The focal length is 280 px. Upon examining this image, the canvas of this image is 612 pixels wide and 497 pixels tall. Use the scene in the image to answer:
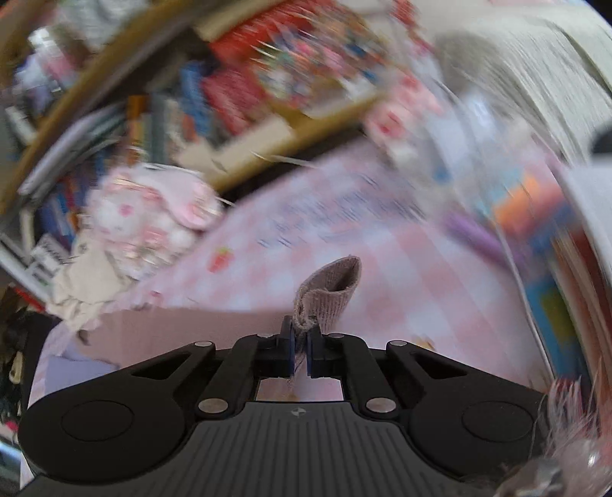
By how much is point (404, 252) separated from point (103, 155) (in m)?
0.53

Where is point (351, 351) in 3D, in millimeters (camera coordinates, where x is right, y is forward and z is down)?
(17, 87, 31)

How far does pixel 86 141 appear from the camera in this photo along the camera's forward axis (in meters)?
0.35

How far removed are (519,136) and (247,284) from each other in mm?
329

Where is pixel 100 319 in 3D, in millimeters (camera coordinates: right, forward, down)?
(-377, 444, 122)

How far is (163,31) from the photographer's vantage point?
0.31m

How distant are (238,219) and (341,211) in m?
0.17

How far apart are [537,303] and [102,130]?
22.73 inches

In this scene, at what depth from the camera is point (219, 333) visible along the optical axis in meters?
0.27

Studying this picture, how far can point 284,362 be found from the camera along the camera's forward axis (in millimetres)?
92

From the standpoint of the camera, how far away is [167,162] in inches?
17.35

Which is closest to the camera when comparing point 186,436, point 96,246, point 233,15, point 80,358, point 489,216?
point 186,436

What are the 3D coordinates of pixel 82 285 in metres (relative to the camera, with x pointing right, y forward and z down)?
(-0.451, 0.474, 0.064)

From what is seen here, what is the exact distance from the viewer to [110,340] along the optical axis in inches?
14.33

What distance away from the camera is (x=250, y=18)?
0.32 m

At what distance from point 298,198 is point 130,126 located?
33.8 cm

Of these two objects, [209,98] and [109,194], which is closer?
[109,194]

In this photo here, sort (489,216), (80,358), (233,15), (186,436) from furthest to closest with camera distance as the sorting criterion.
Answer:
(80,358), (233,15), (489,216), (186,436)

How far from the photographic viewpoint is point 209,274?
352 mm

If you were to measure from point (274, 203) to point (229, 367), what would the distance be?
32.8 centimetres

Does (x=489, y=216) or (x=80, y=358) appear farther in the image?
(x=80, y=358)

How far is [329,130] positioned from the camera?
397 mm

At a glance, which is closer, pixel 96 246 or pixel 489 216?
pixel 489 216
